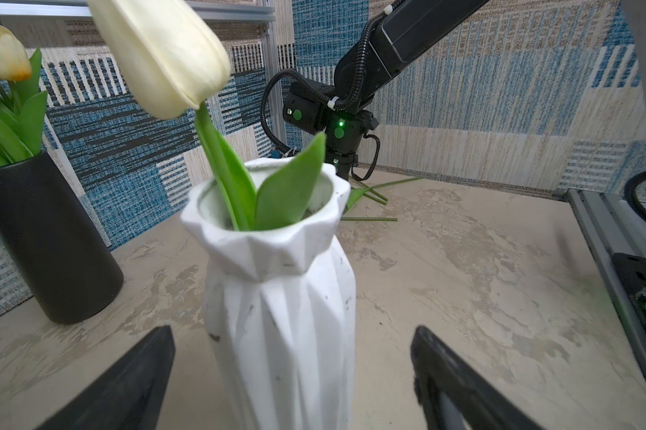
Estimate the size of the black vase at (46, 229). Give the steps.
Actual size ≈ 21.0 cm
Edges: (9, 165), (95, 313)
Apparent size = √((95 − 9)² + (313 − 165)²) = 171 px
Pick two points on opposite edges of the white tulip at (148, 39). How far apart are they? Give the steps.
Actual size ≈ 2.8 cm
Edges: (115, 57), (196, 14)
Apparent size = √((196 − 115)² + (57 − 14)²) = 92 px
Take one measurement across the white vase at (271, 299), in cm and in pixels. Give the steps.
Actual size ≈ 7.4 cm
Edges: (204, 303), (355, 295)
Apparent size = √((355 − 204)² + (303 − 295)²) = 151 px
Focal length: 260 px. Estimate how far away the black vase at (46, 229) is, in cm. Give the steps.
Depth = focal length × actual size / apparent size = 260 × 21.0 / 171 = 31.9 cm
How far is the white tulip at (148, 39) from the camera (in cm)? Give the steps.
Depth = focal length × actual size / apparent size = 260 × 2.8 / 92 = 7.9 cm
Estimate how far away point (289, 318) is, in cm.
10.1
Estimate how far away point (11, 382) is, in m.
0.299
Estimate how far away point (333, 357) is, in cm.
11.6
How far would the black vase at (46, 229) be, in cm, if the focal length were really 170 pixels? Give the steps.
Depth = focal length × actual size / apparent size = 170 × 21.0 / 171 = 20.9 cm
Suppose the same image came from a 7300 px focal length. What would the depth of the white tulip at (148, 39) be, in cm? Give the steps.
Depth = focal length × actual size / apparent size = 7300 × 2.8 / 92 = 222.2 cm
